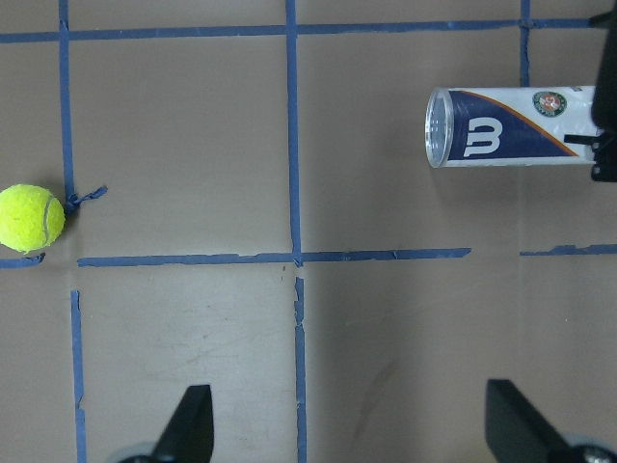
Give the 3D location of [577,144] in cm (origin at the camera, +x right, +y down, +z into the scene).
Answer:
(23.9, -7.8, 40.2)

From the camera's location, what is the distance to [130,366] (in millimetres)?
483

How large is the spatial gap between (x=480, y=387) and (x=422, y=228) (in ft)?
0.607

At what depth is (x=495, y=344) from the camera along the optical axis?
0.482m

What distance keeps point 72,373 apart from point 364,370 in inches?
12.51

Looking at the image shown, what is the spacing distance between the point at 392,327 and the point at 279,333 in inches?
4.84

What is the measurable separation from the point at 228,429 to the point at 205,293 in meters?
0.151

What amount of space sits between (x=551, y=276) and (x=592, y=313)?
2.40 inches

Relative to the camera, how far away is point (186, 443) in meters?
0.117

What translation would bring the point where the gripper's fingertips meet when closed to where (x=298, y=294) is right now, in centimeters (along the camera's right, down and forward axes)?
(-2.7, 1.0, 32.0)

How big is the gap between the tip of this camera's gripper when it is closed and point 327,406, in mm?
351

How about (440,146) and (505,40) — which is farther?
(505,40)

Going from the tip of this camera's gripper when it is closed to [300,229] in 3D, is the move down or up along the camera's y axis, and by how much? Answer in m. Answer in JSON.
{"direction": "up", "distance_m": 0.060}

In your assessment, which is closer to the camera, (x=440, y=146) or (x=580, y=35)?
(x=440, y=146)

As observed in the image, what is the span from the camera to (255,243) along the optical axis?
478 millimetres

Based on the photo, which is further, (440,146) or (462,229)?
(462,229)

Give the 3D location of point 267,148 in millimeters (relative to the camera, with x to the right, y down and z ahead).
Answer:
(-48, -88, 473)

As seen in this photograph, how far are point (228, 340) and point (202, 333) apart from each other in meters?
0.028

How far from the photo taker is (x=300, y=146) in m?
0.474

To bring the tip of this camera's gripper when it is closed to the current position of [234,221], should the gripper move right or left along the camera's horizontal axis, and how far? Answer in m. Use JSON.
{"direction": "left", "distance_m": 0.095}

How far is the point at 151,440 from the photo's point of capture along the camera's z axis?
19.18 inches

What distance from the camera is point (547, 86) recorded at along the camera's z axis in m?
0.472

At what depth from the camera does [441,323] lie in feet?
1.579

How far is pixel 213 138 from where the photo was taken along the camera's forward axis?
47.3 centimetres

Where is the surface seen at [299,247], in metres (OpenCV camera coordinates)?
(-0.014, 0.018, 0.478)
